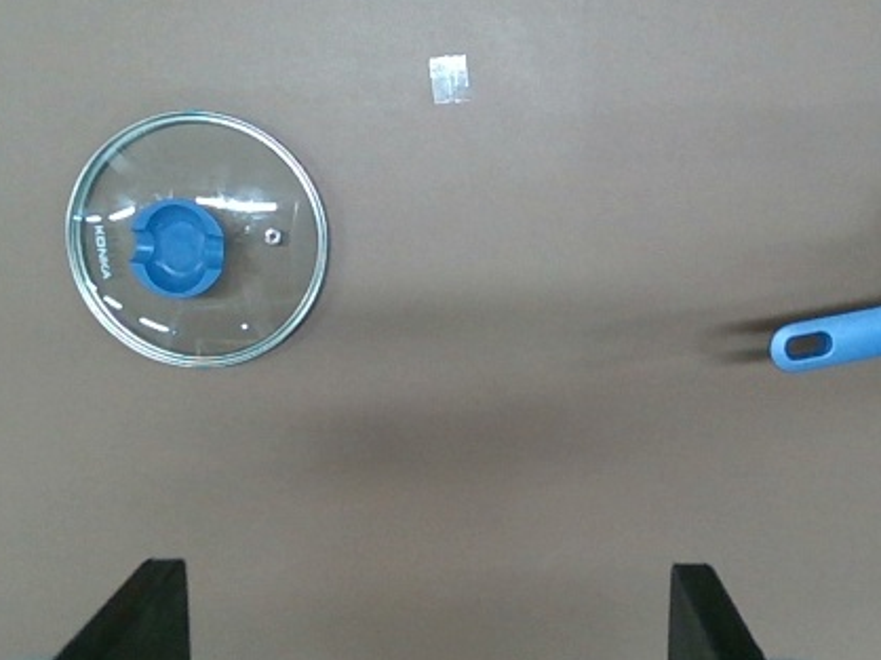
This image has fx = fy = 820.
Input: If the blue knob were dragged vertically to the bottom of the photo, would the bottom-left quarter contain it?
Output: Yes.
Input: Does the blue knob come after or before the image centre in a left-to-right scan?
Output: Before.
